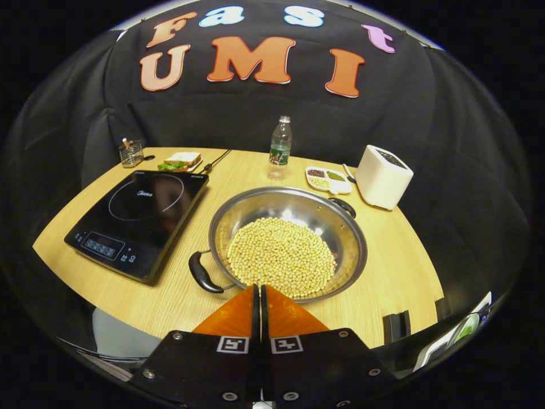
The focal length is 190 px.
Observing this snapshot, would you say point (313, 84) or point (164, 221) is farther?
point (313, 84)

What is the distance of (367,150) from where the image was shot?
0.568 metres

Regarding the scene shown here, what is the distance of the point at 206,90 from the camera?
24.63 inches

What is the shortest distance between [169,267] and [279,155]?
0.435 metres

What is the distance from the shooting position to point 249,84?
61.2cm

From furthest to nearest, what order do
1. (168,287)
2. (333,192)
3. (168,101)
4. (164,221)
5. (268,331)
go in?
(168,101), (333,192), (164,221), (168,287), (268,331)

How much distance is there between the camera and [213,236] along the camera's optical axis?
26.3 centimetres

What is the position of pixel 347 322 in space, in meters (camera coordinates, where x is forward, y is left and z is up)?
(0.217, -0.127, -0.211)

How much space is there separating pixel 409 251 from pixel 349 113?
0.670m

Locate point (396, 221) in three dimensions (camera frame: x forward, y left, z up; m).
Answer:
(0.464, -0.380, -0.056)

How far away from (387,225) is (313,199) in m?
0.262

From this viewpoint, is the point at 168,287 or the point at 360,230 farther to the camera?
the point at 360,230

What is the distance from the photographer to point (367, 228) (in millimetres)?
422

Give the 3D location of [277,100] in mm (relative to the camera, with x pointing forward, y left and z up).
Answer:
(664, -31, 498)

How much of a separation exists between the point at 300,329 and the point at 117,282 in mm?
333

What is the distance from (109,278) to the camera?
211 millimetres

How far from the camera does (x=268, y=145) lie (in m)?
0.808

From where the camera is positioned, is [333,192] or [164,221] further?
[333,192]

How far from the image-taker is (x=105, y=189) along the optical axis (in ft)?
1.356

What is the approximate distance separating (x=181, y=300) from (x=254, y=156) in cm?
64.7

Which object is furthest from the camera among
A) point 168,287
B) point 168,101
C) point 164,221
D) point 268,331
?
point 168,101

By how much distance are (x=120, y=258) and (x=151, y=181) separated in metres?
0.257

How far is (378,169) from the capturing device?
18.15 inches
